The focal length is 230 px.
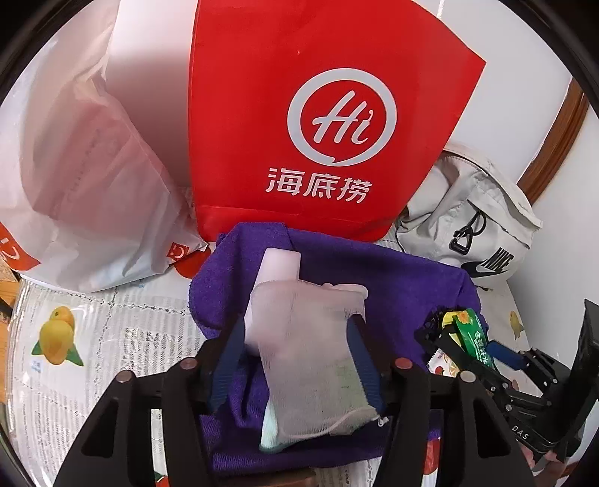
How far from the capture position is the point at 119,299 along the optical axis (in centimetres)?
17.6

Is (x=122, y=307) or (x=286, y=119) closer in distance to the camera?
(x=286, y=119)

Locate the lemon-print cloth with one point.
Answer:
(82,337)

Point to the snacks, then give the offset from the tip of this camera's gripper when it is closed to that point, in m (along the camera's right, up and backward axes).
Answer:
(468,337), offset (0.201, -0.055, -0.070)

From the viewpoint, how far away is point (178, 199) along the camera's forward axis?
0.203 metres

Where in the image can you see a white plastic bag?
(75,169)

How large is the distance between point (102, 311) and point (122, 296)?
0.030 metres

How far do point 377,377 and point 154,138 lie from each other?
29.4cm

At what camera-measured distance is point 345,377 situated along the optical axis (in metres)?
0.144

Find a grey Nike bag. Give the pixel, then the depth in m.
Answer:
[476,229], 0.233 m

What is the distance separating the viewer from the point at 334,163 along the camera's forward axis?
178 millimetres

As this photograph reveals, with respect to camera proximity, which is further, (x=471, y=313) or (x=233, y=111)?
(x=471, y=313)

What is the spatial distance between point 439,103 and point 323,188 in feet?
0.442

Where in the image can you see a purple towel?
(404, 285)

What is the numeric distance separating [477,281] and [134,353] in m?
0.472

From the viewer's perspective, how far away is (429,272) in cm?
26.9

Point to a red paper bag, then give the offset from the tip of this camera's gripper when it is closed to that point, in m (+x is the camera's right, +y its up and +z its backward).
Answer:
(318, 124), offset (0.017, 0.134, -0.016)

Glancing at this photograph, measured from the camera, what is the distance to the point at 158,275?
0.671 ft

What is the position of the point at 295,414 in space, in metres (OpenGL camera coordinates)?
(0.000, -0.096, -0.120)

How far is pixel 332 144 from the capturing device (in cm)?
16.3

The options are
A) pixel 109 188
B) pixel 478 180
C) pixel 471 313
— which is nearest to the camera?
pixel 109 188

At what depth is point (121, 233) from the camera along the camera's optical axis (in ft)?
0.458

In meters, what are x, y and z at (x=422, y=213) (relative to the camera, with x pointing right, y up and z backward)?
(0.163, 0.060, -0.260)
